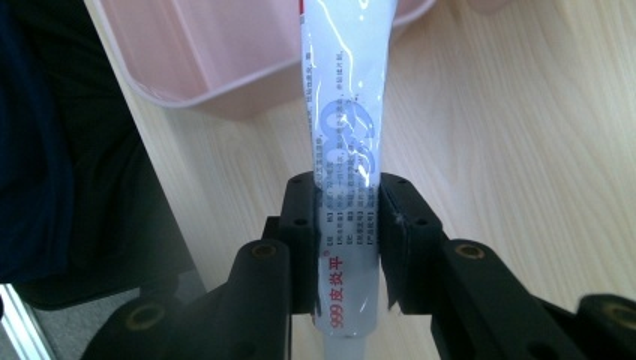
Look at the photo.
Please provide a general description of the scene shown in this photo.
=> A black gripper holds a mostly white tube with printed text between its jaws. Beneath it is a light wood-grain surface with a plastic container near the top. Dark fabric and part of the floor are visible on the left.
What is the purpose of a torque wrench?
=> A torque wrench is used to tighten fasteners to a specified torque.
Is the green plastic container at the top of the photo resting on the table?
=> The container is pink, not green.
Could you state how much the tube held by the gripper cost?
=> The price of the tube cannot be determined from the photo.
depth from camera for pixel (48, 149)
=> Approx. 31.5 centimetres.
